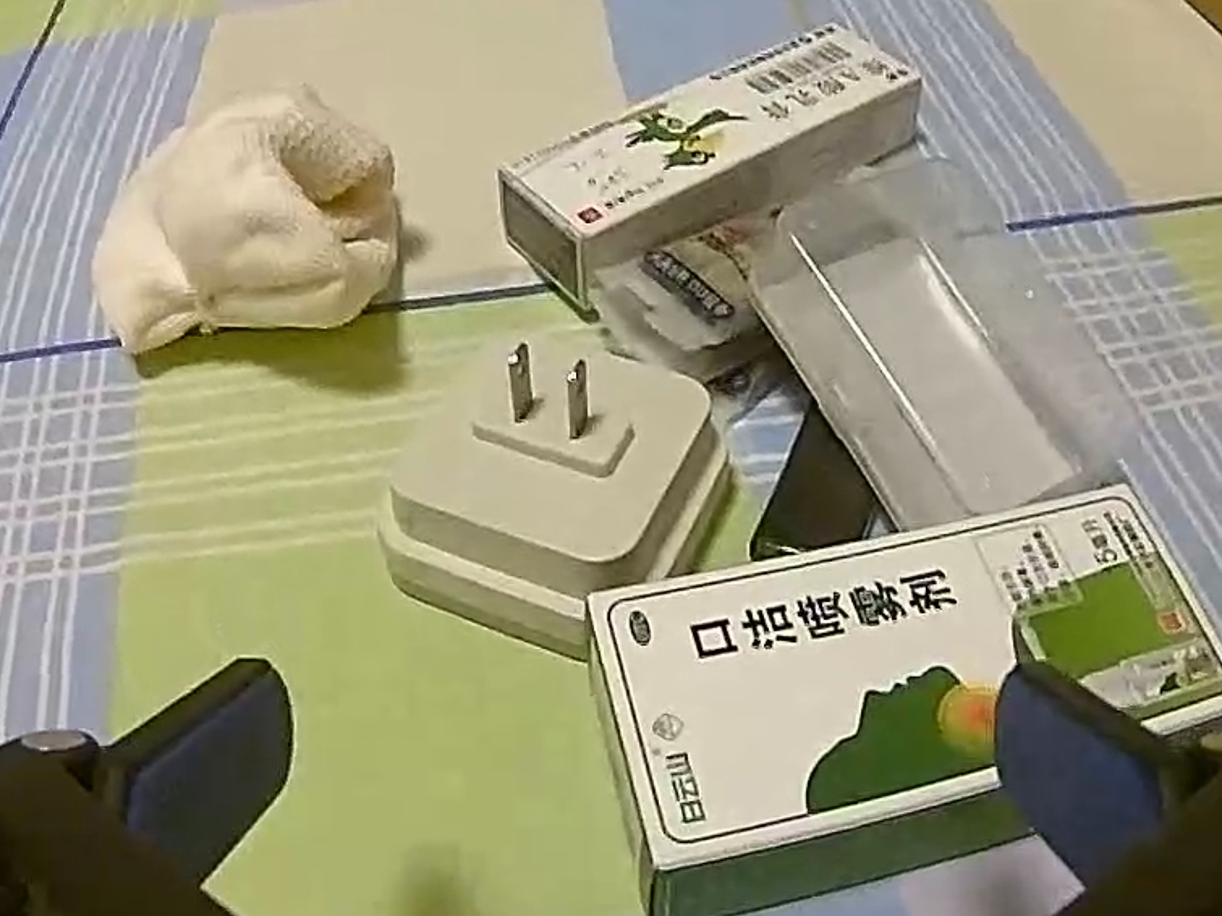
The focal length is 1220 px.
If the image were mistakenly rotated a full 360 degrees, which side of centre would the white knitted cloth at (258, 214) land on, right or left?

left

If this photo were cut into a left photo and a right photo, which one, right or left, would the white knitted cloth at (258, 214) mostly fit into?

left

